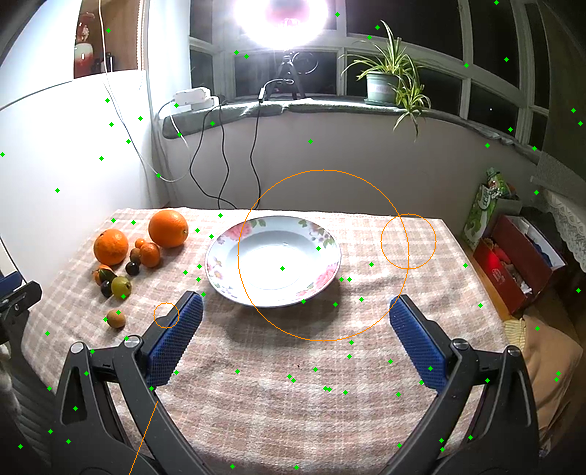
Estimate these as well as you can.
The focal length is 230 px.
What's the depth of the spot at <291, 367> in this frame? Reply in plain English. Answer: From the viewpoint of this photo, the spot at <291, 367> is 19.5 cm away.
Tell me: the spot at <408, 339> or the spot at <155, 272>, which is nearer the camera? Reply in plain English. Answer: Checking the spot at <408, 339> against the spot at <155, 272>, the one with less depth is the spot at <408, 339>.
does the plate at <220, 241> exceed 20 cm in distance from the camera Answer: Yes.
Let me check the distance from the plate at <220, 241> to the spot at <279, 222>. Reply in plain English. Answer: The distance of the plate at <220, 241> from the spot at <279, 222> is about 10.0 cm.
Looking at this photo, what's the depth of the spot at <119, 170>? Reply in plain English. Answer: The spot at <119, 170> has a depth from the camera of 50.4 cm.
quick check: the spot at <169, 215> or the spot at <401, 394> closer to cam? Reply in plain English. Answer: Between the spot at <169, 215> and the spot at <401, 394>, the lens is nearest to the spot at <401, 394>.
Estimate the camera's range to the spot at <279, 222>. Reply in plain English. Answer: From the viewpoint of this photo, the spot at <279, 222> is 36.3 cm away.
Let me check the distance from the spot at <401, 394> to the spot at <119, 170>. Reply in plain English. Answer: A straight line from the spot at <401, 394> to the spot at <119, 170> would be 78.5 cm long.
